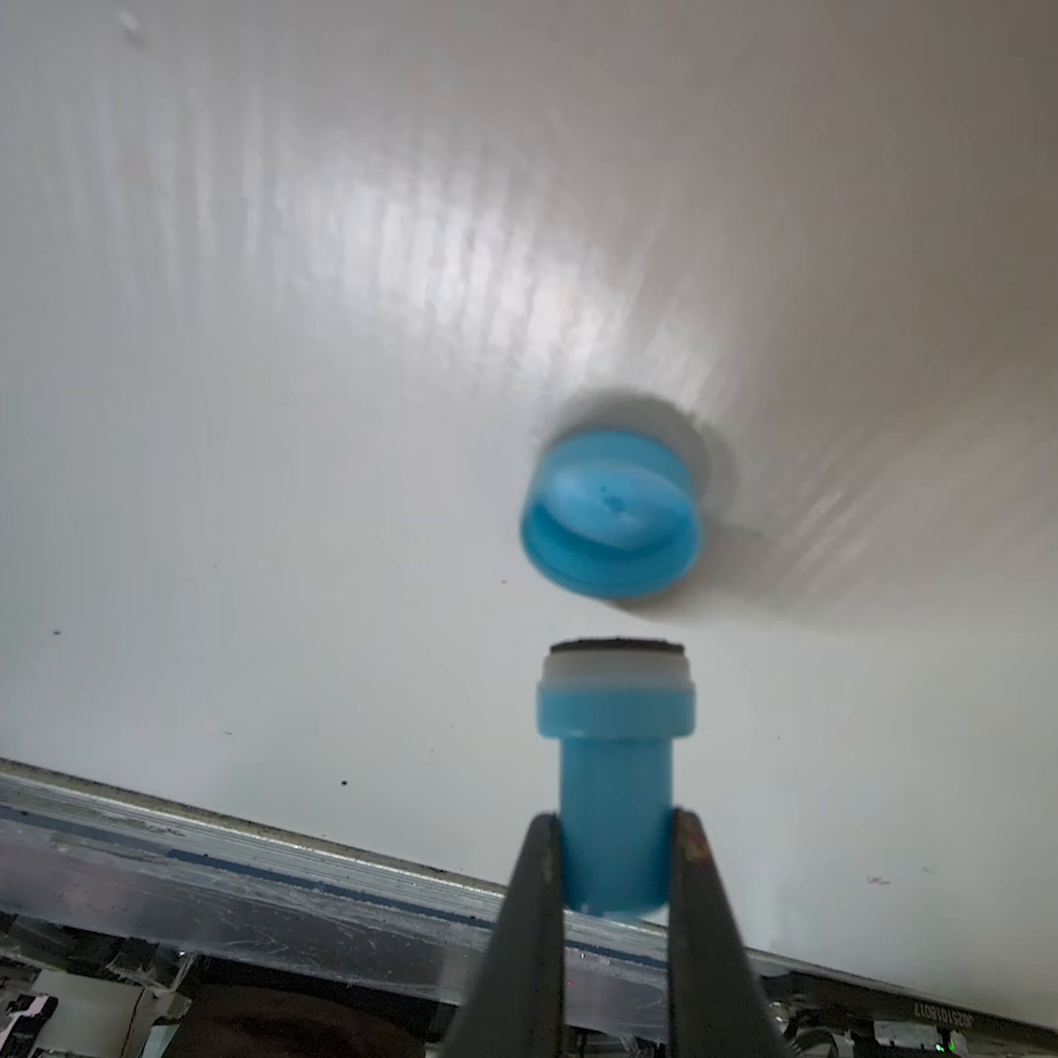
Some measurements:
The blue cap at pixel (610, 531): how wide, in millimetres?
26 millimetres
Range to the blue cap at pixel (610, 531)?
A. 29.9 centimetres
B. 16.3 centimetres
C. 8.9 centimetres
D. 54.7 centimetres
C
